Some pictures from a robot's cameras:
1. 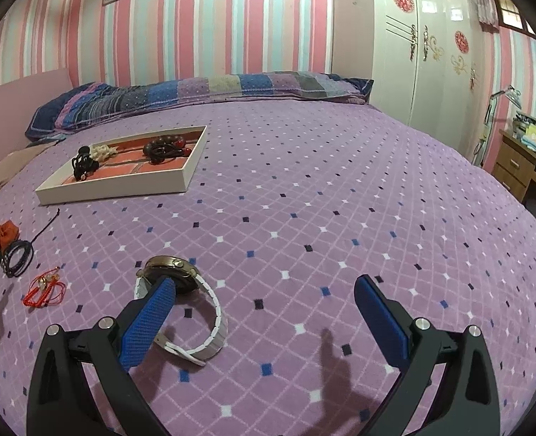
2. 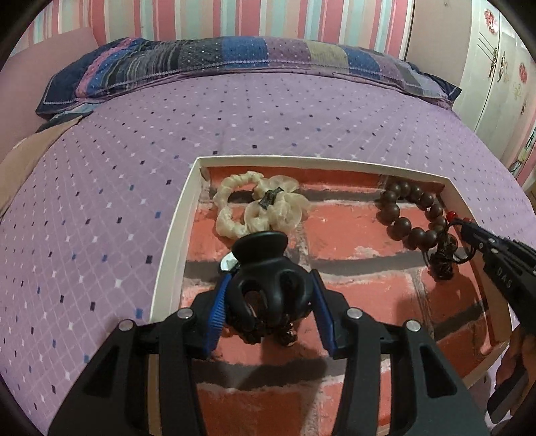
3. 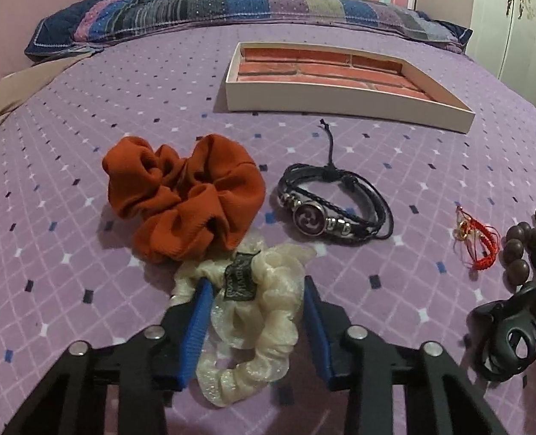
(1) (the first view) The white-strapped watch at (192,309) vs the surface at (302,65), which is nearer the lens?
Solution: the white-strapped watch at (192,309)
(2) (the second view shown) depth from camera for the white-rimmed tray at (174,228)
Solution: approx. 14.1 centimetres
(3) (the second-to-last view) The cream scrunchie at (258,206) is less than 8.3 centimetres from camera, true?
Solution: no
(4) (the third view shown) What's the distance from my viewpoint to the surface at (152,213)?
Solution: approx. 12.1 centimetres
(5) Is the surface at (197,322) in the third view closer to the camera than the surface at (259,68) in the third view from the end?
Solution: yes
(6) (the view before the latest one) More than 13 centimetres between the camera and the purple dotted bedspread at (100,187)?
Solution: yes
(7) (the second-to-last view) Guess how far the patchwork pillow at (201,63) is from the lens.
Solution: approx. 54.9 centimetres
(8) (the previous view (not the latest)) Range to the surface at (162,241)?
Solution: approx. 17.2 centimetres
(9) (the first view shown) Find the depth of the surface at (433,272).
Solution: approx. 17.0 centimetres
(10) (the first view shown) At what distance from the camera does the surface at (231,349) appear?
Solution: approx. 12.4 centimetres
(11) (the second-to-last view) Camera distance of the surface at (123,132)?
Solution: approx. 30.8 centimetres
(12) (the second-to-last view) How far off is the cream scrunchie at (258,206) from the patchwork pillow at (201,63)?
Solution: approx. 70.5 centimetres
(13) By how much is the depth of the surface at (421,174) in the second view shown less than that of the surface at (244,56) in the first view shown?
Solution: 115.0 centimetres
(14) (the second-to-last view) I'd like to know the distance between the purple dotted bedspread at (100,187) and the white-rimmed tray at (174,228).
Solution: approx. 18.4 centimetres
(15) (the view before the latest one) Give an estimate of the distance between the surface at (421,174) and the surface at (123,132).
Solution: approx. 50.9 centimetres
